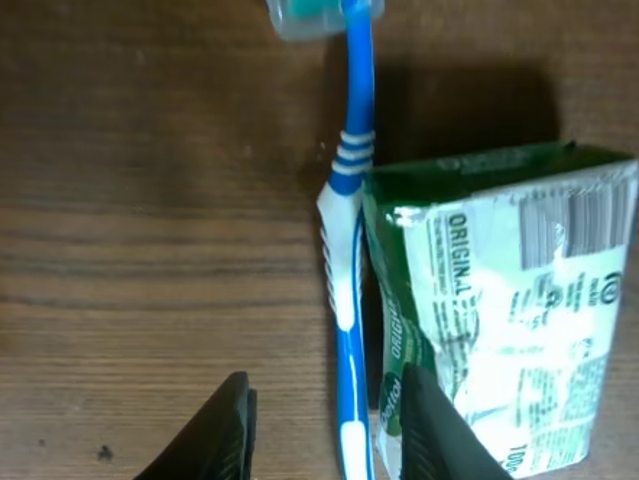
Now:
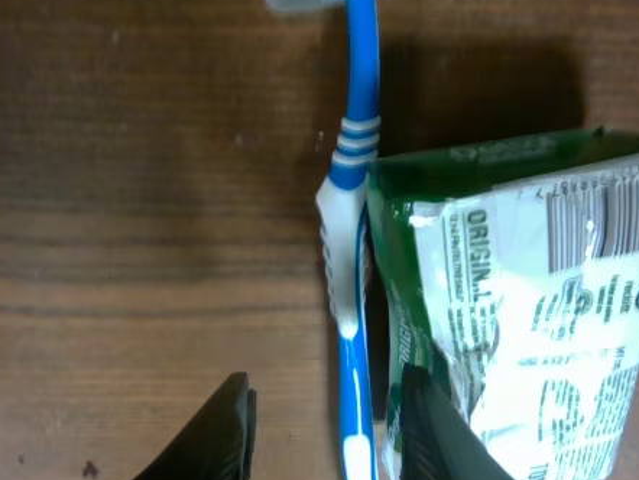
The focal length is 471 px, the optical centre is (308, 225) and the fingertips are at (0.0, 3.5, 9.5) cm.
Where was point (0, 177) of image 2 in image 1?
[34, 181]
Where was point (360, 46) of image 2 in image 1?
[358, 69]
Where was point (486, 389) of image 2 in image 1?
[468, 375]
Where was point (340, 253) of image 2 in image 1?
[339, 253]
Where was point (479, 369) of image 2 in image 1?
[461, 356]
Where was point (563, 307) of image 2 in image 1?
[535, 301]
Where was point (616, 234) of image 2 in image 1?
[582, 236]
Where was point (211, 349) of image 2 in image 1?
[221, 340]
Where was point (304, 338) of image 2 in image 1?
[305, 331]
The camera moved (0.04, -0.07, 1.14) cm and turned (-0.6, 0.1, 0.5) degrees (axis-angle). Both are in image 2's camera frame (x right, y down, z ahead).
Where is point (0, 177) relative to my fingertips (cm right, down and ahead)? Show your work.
In image 1: (34, 181)
Lens distortion: small
Corrected for the turn = (34, 181) rotated by (0.6, -0.1, -0.5) degrees = (32, 178)
Disparity in x = 32 - 0 = 32 px
Pixels from centre = 32 - 308 = -276 px
Depth = (focal length * move right - pixels from centre * move ahead) / disparity = (471 * 0.04 - (-276) * 1.14) / 32 = (18.84 - (-314.64)) / 32 = 333.48 / 32 = 10.4 cm
Right of the camera = (x - centre x) * depth / focal length = (0 - 308) * 10.4 / 471 = -6.8 cm
Down from the camera = (y - centre y) * depth / focal length = (177 - 225) * 10.4 / 471 = -1.1 cm
From the fingertips = (right, down, depth) - fingertips = (-6.8, -1.1, 10.4) - (0.0, 3.5, 9.5) = (-6.8, -4.6, 0.9) cm
Between the fingers? no
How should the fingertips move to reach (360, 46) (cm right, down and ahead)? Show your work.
In image 1: (358, 69)
Lens distortion: small
Corrected for the turn = (358, 69) rotated by (0.6, -0.1, -0.5) degrees = (356, 63)
Disparity in y = 63 - 46 = 17 px
Pixels from centre = 63 - 225 = -162 px
Depth = (focal length * move down - pixels from centre * move ahead) / disparity = (471 * (-0.07) - (-162) * 1.14) / 17 = (-32.97 - (-184.68)) / 17 = 151.71 / 17 = 8.9 cm
Right of the camera = (x - centre x) * depth / focal length = (360 - 308) * 8.9 / 471 = 1.0 cm
Down from the camera = (y - centre y) * depth / focal length = (46 - 225) * 8.9 / 471 = -3.4 cm
From the fingertips = (right, down, depth) - fingertips = (1.0, -3.4, 8.9) - (0.0, 3.5, 9.5) = (1.0, -6.9, -0.6) cm
Between the fingers? no
